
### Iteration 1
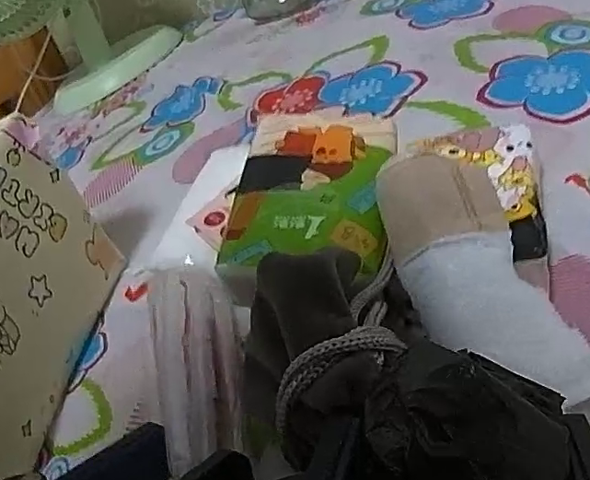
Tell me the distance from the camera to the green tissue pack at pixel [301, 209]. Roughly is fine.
180 millimetres
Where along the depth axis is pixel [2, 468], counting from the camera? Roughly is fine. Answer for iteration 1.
188 millimetres
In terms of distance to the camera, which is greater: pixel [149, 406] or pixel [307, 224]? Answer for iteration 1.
Pixel [149, 406]

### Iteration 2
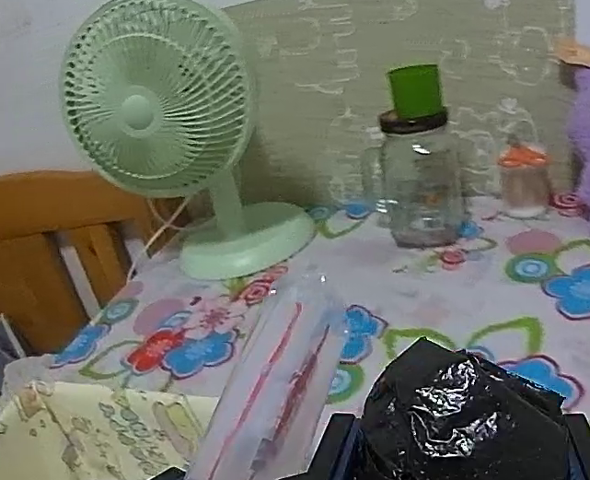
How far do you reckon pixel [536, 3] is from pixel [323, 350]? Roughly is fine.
551 millimetres
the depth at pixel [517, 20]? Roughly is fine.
579 millimetres

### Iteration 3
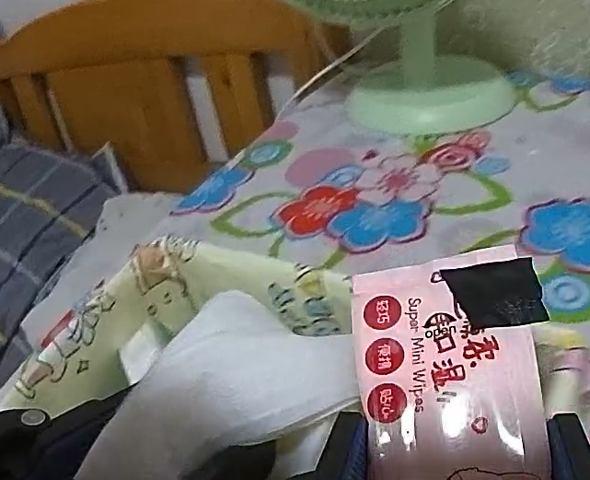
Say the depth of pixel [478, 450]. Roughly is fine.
101 millimetres
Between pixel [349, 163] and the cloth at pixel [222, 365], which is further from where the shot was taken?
Pixel [349, 163]
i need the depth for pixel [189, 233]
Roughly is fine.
445 millimetres
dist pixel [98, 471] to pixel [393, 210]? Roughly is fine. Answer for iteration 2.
382 millimetres
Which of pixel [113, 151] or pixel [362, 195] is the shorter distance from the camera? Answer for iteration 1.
Pixel [362, 195]
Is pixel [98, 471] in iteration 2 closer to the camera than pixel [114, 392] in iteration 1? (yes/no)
No
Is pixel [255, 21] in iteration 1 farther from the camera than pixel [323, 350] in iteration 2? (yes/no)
Yes
